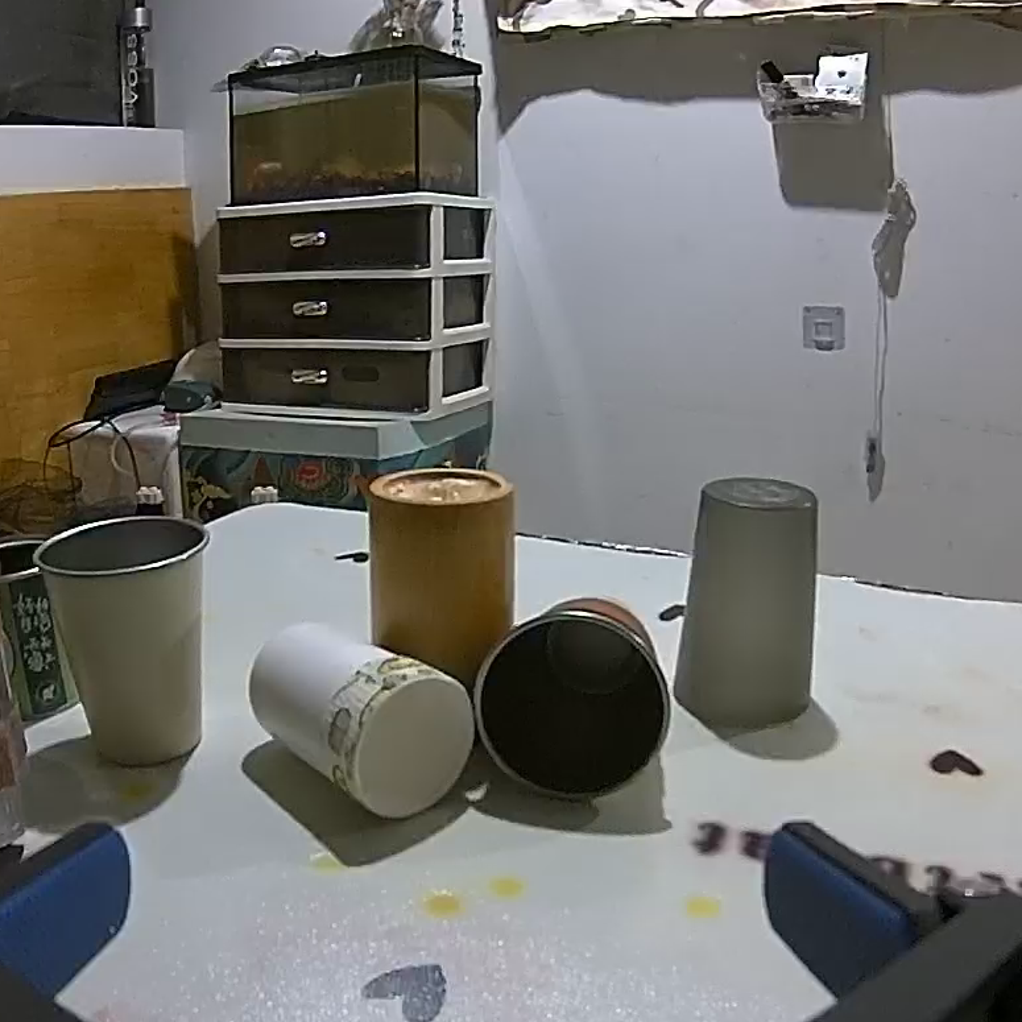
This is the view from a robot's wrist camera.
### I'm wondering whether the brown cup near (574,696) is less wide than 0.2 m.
Yes.

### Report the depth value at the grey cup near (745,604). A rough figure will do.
0.47 m.

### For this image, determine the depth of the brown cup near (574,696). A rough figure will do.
0.42 m.

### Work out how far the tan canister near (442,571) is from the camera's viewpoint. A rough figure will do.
0.45 m.

